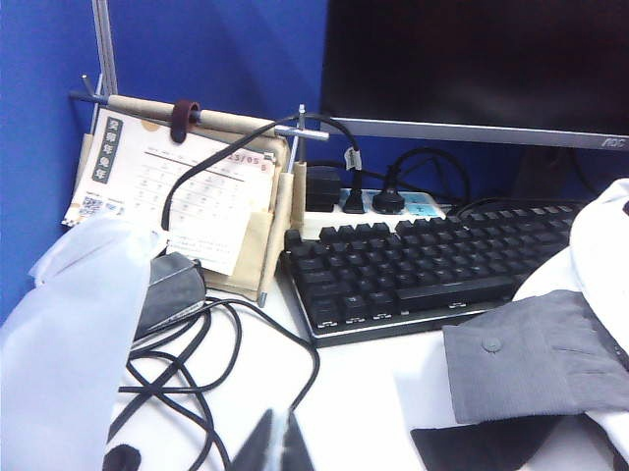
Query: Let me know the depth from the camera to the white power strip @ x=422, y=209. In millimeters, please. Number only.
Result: 539
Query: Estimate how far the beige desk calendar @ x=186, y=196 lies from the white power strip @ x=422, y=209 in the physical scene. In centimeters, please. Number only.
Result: 28.0
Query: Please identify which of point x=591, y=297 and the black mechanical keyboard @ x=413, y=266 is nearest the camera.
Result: point x=591, y=297
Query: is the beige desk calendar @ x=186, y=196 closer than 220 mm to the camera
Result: No.
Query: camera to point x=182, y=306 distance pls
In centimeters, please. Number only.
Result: 35.1
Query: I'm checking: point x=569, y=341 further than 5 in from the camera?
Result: Yes.
